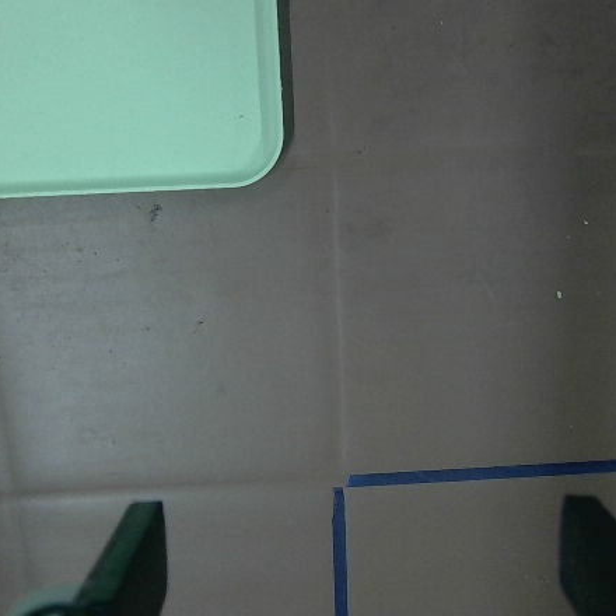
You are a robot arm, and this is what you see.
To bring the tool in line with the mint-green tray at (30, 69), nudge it left.
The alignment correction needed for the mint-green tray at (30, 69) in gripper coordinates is 19.1 cm left and 16.5 cm up.
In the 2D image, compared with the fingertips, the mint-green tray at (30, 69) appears higher.
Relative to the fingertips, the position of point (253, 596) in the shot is lower.
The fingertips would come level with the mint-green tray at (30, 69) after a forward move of 26.5 cm.
